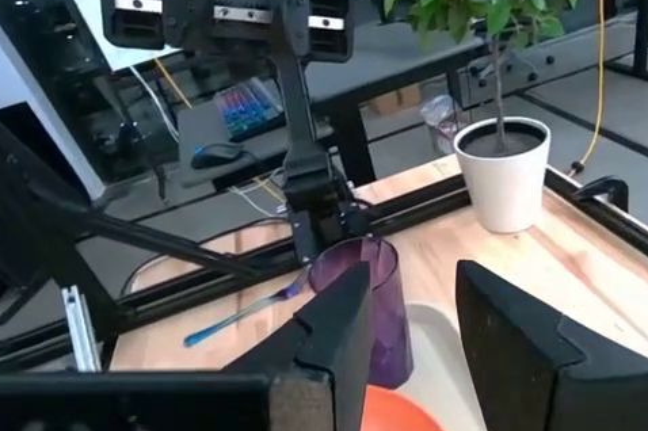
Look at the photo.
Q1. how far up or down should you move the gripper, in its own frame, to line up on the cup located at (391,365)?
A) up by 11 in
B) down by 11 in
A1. B

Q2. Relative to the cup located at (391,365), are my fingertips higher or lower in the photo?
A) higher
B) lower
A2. A

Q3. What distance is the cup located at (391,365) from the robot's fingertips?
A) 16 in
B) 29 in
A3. A

